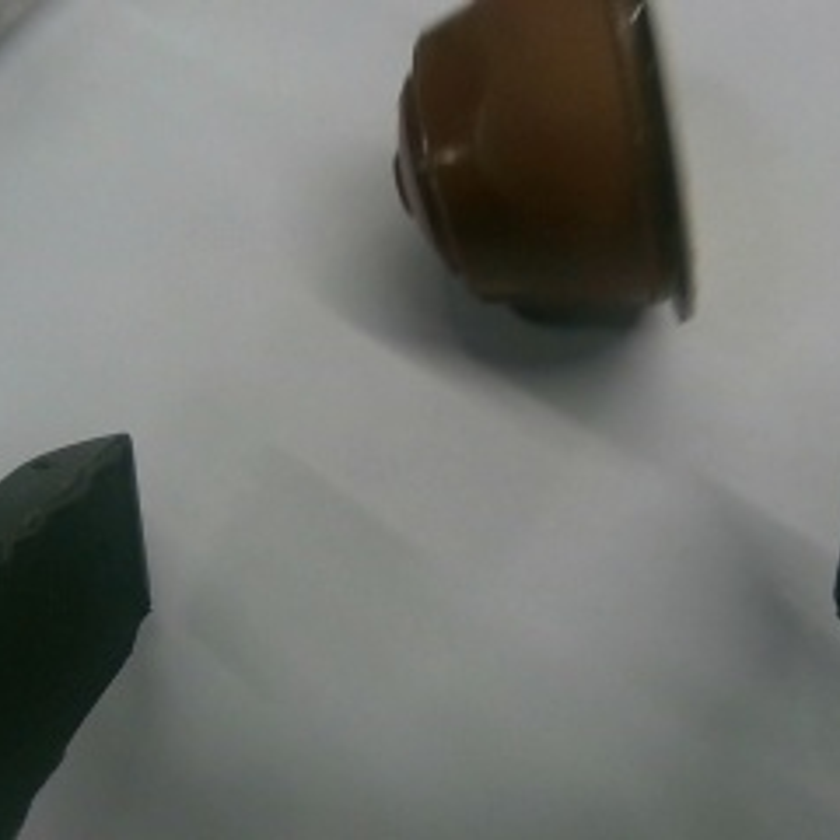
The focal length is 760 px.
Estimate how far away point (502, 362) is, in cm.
12.0
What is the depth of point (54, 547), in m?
0.07
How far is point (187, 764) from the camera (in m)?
0.10
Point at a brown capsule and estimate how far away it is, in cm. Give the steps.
Position in the image: (533, 166)
Edge pixels: (397, 159), (673, 159)
Apparent size = 673 - 397 = 276 px
Actual size ~ 3.5 cm
Distance from the camera = focal length * actual size / apparent size = 760 * 3.5 / 276 = 9.6 cm
